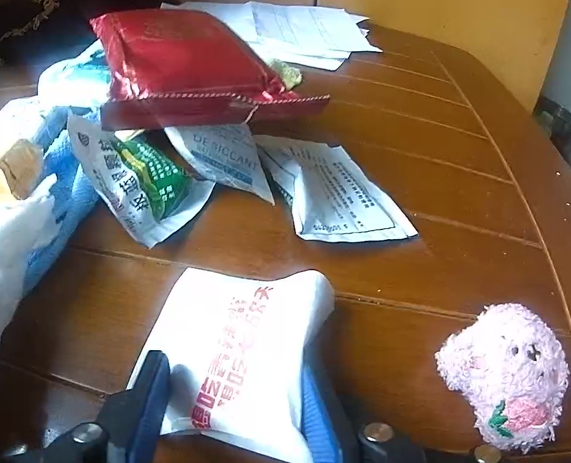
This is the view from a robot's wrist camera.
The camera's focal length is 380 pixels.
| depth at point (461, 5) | 49.4 cm |
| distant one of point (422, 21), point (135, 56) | point (422, 21) |
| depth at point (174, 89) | 13.9 cm |
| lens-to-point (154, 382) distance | 9.0 cm |
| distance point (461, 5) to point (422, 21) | 7.9 cm |
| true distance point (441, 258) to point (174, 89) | 15.0 cm |
